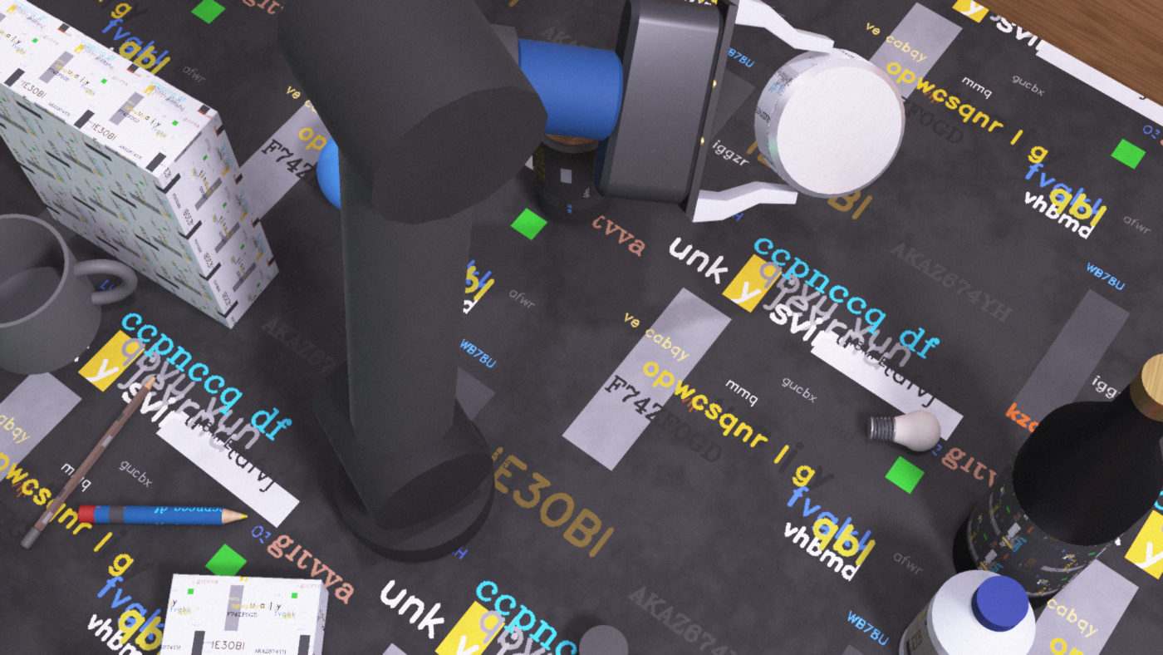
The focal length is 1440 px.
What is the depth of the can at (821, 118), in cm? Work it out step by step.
Physical size ≈ 8.8 cm
Opposite edges: (766, 84), (890, 161)
Size in the image = √((890 - 766)² + (161 - 84)²) = 146 px
Distance = focal length · physical size / size in the image = 1440 · 8.8 / 146 = 86.8 cm
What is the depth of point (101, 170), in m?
0.929
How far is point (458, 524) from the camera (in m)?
0.961
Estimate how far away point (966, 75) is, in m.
1.166
